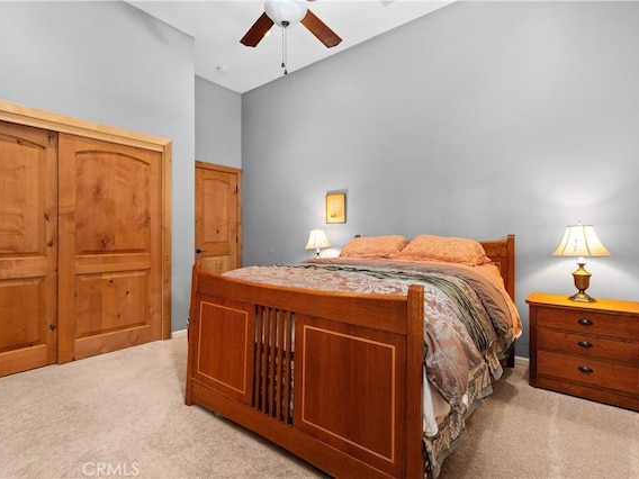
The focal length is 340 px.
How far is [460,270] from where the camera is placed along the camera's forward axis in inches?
88.1

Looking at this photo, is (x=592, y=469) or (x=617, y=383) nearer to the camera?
(x=592, y=469)

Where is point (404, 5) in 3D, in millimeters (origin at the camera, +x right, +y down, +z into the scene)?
(819, -2267, 3293)

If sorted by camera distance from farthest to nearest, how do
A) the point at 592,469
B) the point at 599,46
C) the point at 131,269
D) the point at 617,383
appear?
the point at 131,269, the point at 599,46, the point at 617,383, the point at 592,469

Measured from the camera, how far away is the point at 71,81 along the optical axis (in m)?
2.86

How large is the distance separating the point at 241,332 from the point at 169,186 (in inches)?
93.3

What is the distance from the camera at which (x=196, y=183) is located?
4.56 m

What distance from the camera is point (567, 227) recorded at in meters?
2.52

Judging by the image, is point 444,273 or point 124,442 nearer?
point 124,442

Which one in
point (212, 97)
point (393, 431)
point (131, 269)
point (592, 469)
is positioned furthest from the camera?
point (212, 97)

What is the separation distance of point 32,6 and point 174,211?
1976mm

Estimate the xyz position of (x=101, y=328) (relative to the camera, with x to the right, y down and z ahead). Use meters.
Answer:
(-2.01, 0.83, 3.09)

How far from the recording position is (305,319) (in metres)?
1.52

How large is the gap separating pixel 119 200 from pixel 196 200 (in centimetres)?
139

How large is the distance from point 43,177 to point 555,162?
4.17m

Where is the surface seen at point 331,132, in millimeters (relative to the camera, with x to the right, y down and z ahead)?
(145, -1338, 4227)

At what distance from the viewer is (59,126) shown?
110 inches

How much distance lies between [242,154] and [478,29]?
3.43m

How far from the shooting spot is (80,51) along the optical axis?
2.90m

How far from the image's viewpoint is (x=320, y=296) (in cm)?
146

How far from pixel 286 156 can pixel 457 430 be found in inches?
155

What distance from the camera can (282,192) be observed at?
15.6 feet

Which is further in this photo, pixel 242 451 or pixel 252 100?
pixel 252 100
